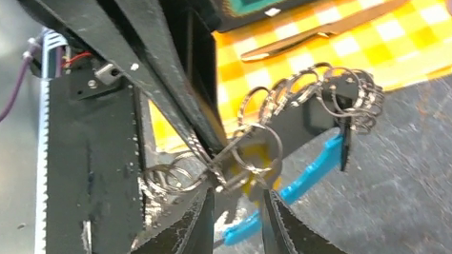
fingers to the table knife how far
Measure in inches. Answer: 13.3
